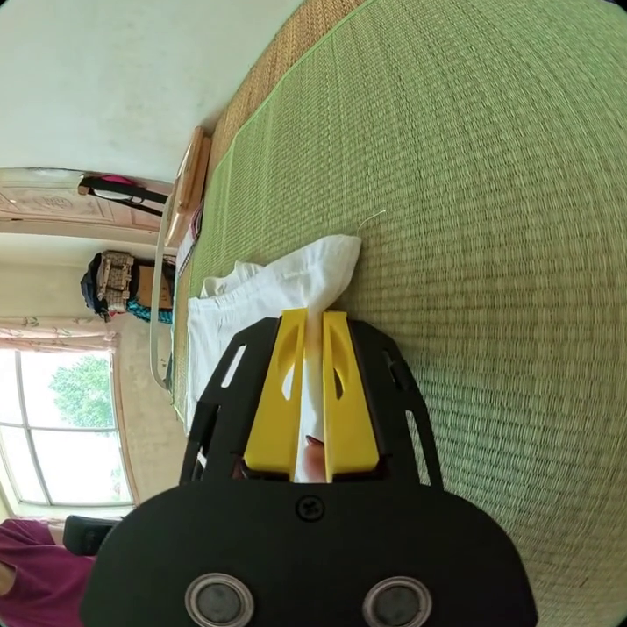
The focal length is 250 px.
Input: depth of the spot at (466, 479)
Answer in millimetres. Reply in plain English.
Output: The distance from the camera to the spot at (466, 479) is 106 millimetres.
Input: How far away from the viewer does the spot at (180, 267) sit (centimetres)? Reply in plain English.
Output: The camera sees the spot at (180, 267) at a depth of 85.2 centimetres.
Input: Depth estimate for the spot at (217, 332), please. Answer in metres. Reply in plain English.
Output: Measured from the camera, the spot at (217, 332) is 0.434 metres away.
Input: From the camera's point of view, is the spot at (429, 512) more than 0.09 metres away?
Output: No
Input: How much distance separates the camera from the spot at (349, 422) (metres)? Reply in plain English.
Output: Along the camera's viewing axis, the spot at (349, 422) is 0.069 metres out.
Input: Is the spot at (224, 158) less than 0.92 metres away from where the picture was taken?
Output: Yes
